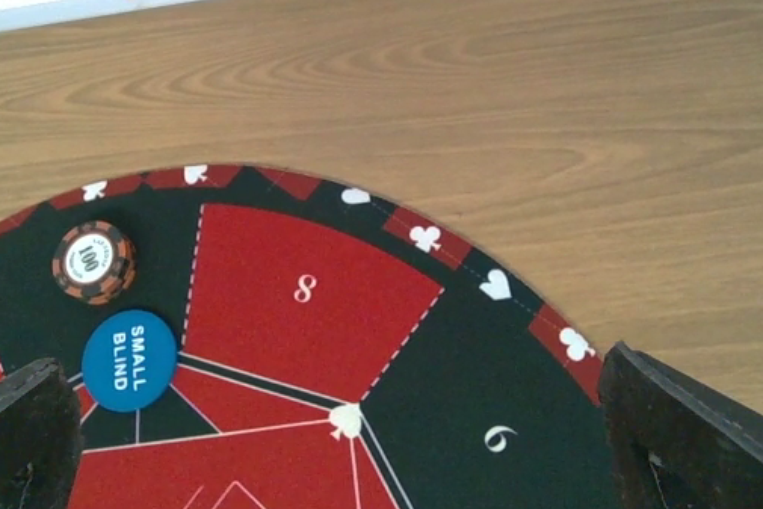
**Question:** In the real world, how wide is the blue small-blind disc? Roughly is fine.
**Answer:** About 48 mm.

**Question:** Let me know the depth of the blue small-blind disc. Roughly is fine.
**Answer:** Its depth is about 290 mm.

